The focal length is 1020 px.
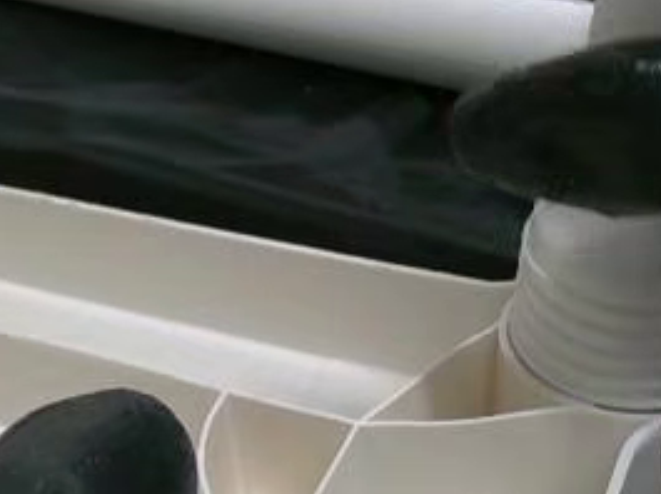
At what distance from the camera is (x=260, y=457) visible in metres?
0.216

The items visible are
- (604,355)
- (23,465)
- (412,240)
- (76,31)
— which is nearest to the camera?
(23,465)

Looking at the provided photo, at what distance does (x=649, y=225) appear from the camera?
0.623 feet

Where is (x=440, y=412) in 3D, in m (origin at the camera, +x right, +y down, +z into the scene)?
(0.025, 0.038, 0.230)

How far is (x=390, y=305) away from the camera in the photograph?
0.247 metres

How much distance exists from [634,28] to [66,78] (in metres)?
0.254

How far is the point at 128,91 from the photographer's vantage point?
1.205 feet

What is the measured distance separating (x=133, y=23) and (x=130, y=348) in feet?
0.667

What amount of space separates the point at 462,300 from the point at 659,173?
9.2 cm

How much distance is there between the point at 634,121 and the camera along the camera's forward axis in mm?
153

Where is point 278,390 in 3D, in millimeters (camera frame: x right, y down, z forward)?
(-13, 35, 251)

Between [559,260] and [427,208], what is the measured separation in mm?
103

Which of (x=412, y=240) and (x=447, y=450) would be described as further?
(x=412, y=240)

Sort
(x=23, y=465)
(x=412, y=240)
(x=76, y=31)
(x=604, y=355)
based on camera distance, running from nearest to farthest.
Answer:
(x=23, y=465)
(x=604, y=355)
(x=412, y=240)
(x=76, y=31)

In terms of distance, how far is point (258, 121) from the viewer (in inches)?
13.74

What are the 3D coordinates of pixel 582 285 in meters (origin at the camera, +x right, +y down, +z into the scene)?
(0.050, 0.008, 0.202)

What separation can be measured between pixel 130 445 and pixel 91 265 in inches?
7.38

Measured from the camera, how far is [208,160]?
32.4cm

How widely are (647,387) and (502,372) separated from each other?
1.33 inches

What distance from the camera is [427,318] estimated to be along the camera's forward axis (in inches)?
9.65

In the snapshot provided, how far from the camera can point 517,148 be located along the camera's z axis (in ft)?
0.555

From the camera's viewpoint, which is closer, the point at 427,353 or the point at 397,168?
the point at 427,353

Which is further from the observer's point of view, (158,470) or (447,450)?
(447,450)
